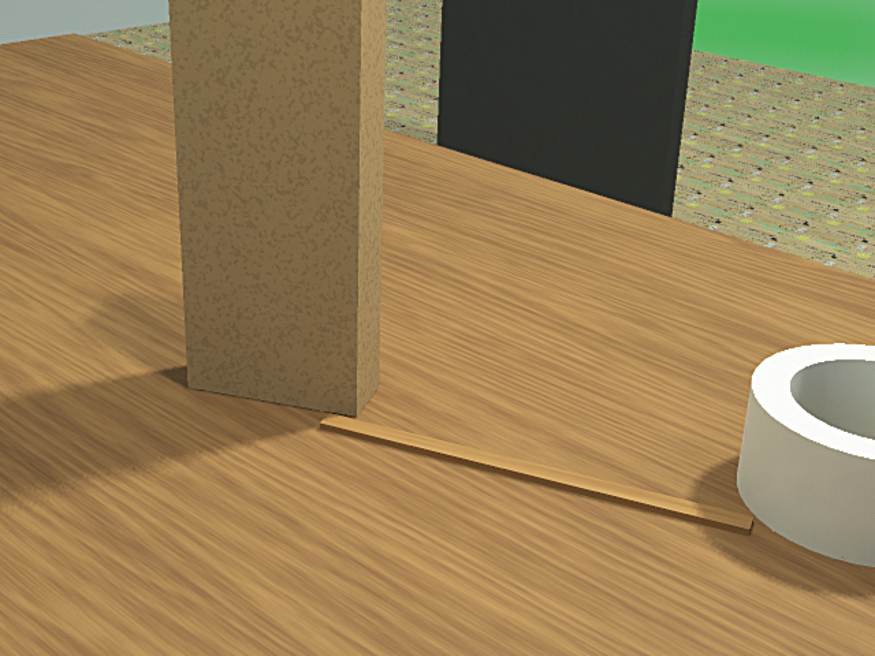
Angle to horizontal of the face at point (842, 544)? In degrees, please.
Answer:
90
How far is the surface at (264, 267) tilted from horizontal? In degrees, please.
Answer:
90
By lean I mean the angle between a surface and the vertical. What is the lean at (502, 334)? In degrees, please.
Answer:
90
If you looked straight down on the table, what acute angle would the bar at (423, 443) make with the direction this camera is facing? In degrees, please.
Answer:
68
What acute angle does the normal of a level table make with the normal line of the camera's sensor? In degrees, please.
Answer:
65
